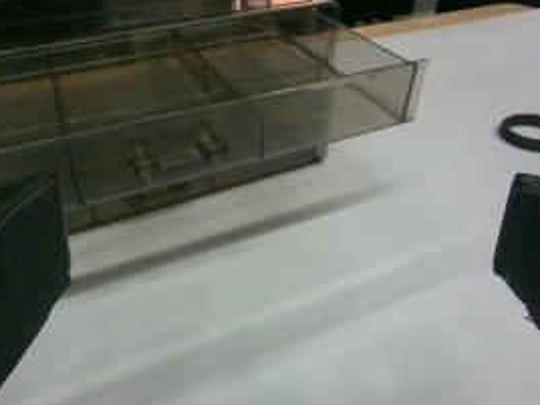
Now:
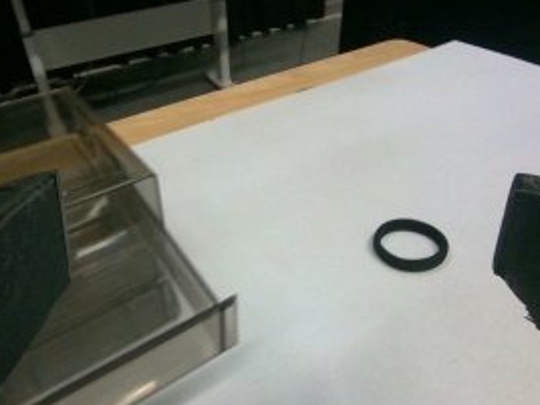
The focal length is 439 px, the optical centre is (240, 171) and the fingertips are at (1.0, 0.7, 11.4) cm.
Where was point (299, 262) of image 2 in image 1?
[427, 137]
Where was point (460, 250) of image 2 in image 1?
out of view
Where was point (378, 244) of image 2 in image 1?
[505, 129]
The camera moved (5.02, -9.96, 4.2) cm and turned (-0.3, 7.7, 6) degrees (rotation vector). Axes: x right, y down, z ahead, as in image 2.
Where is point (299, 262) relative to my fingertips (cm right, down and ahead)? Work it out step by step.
In image 1: (427, 137)
Lens distortion: small
Without the rotation = (427, 137) rotated by (0.3, -7.7, -6) degrees = (356, 121)
Shift in y = 121 − 262 = -141 px
Pixels from centre = 121 − 171 = -50 px
Depth = (focal length × move down − pixels from centre × move ahead) / shift = (439 × (-9.96) − (-50) × 4.2) / (-141) = (-4372.44 − (-210)) / (-141) = -4162.44 / (-141) = 29.5 cm
Right of the camera = (x − centre x) × depth / focal length = (299 − 240) × 29.5 / 439 = 4.0 cm
Down from the camera = (y − centre y) × depth / focal length = (262 − 171) × 29.5 / 439 = 6.1 cm
From the fingertips = (right, down, depth) − fingertips = (4.0, 6.1, 29.5) − (1.0, 0.7, 11.4) = (3.0, 5.4, 18.1) cm
Is that point where the fingertips would close? no
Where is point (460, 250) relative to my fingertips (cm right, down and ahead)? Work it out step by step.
In image 1: out of view, so can't triangulate
Estimated depth ≈ 29.6 cm
Right of the camera ≈ 15.0 cm
Down from the camera ≈ 5.4 cm
From the fingertips = (right, down, depth) − fingertips = (15.0, 5.4, 29.6) − (1.0, 0.7, 11.4) = (14.0, 4.7, 18.2) cm
Is that point where the fingertips would close? no
